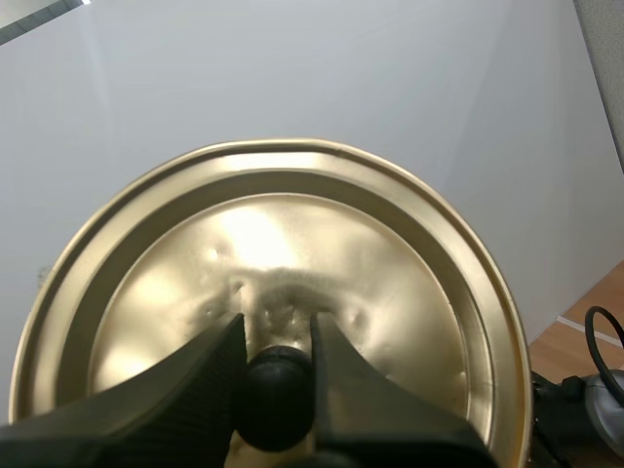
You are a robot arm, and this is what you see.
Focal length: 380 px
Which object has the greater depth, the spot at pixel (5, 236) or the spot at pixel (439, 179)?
The spot at pixel (439, 179)

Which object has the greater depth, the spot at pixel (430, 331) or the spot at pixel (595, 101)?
The spot at pixel (595, 101)

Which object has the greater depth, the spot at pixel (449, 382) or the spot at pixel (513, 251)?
The spot at pixel (513, 251)

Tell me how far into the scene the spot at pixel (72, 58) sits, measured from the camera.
15.4 in

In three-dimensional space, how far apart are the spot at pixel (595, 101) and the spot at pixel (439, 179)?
13.6 in

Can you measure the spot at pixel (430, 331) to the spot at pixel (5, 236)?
17.8 in

